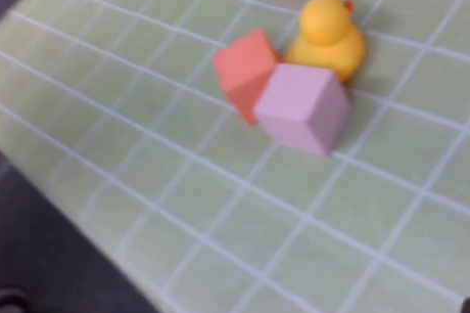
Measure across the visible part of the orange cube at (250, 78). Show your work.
Real size ≈ 3.7 cm
Edges: (226, 93), (279, 61)
Size in the image = √((279 − 226)² + (93 − 61)²) = 62 px
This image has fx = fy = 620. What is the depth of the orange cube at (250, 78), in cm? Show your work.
Distance from the camera = focal length × real size ÷ size in the image = 620 × 3.7 ÷ 62 = 37.0 cm
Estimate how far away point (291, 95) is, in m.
0.34
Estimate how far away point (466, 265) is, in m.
0.29
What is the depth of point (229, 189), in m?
0.37
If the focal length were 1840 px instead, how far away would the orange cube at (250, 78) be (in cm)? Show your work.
Distance from the camera = focal length × real size ÷ size in the image = 1840 × 3.7 ÷ 62 = 109.8 cm
